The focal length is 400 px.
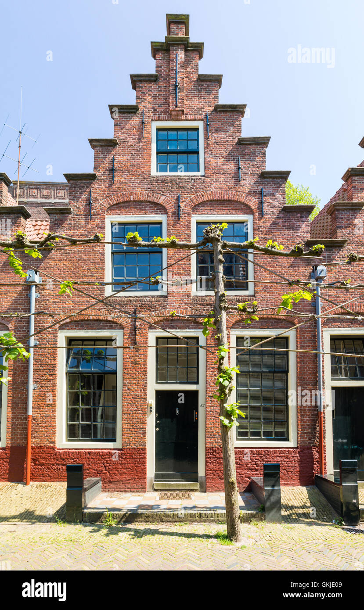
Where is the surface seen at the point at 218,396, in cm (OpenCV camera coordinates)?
(59, 147, 637)

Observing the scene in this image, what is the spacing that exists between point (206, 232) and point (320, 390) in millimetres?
4864

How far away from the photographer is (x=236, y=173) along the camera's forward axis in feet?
32.3

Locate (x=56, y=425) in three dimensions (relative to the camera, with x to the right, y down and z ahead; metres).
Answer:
(-2.97, 2.84, 9.33)

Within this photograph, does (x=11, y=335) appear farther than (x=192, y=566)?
Yes

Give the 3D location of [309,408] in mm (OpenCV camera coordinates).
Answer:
(2989, 2429, 9242)

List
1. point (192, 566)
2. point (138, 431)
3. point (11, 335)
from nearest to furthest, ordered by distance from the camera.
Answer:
point (192, 566) < point (11, 335) < point (138, 431)

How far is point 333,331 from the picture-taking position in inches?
372

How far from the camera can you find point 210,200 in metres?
9.81

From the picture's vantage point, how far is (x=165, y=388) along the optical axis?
9352mm

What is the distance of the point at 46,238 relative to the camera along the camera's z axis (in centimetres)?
717

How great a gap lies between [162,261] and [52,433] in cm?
485

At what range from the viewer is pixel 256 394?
9516 mm

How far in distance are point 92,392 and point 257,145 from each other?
7355 millimetres

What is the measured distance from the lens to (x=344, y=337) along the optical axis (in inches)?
379

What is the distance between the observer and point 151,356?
30.9 feet

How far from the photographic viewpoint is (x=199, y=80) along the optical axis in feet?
33.0

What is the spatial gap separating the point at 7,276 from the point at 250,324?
608 cm

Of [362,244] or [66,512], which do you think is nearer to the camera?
[66,512]

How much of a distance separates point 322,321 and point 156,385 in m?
4.25

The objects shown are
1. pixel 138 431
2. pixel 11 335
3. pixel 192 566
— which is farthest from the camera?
pixel 138 431

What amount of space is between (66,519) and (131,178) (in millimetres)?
7671

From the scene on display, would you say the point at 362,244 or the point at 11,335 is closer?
the point at 11,335
